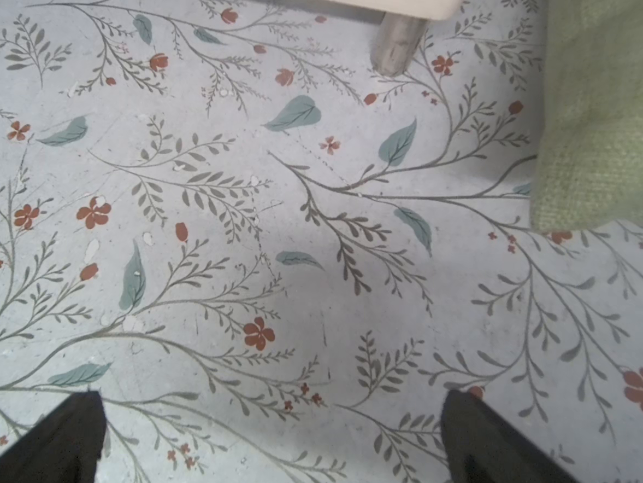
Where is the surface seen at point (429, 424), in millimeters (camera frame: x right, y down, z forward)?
(47, 76, 183)

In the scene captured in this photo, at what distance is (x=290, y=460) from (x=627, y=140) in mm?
170

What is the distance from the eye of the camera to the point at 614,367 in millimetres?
201

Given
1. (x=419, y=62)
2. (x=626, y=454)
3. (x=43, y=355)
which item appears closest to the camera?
(x=43, y=355)

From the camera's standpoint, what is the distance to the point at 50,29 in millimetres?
204

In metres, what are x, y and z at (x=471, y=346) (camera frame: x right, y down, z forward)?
(0.070, 0.046, 0.194)

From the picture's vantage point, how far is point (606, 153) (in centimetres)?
13.4

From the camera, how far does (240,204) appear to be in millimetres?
195

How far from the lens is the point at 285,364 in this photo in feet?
0.590

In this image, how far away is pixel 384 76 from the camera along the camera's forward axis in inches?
8.86

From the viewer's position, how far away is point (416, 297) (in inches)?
7.72

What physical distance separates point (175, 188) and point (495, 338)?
178mm

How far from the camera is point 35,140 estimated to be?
0.612 feet

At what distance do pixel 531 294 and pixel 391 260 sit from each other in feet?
0.231

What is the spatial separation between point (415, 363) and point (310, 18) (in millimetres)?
199

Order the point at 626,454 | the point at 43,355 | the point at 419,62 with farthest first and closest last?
the point at 419,62, the point at 626,454, the point at 43,355

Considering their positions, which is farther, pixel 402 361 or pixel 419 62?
pixel 419 62

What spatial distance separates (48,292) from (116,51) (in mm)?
139

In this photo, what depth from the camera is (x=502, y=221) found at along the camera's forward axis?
8.35 inches

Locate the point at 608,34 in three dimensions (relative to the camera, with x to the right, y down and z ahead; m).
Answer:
(0.108, -0.074, 0.151)

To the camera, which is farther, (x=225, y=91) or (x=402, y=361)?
(x=225, y=91)

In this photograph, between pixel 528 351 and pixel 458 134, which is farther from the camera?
pixel 458 134

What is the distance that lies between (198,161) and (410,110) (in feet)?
0.418
